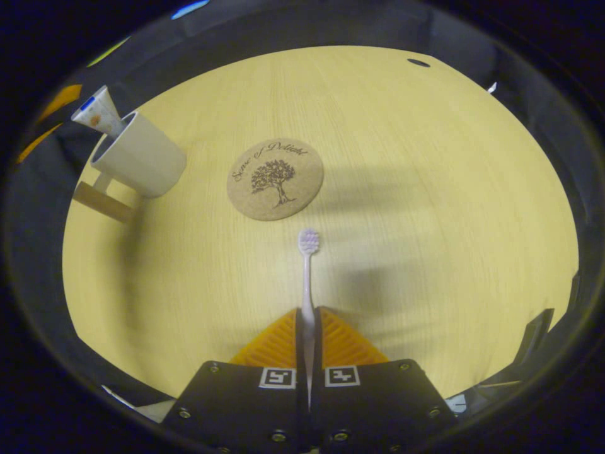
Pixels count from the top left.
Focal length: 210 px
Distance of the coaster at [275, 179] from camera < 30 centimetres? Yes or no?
Yes
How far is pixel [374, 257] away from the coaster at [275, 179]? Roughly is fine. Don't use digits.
Twelve centimetres
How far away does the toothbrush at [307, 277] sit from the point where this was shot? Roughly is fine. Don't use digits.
Fifteen centimetres
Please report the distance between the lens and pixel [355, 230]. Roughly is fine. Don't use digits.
Sixteen centimetres
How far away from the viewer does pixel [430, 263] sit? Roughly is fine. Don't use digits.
Fourteen centimetres
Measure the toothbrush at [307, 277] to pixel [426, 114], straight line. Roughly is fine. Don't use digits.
Twenty-six centimetres
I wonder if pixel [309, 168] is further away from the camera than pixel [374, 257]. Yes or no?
Yes
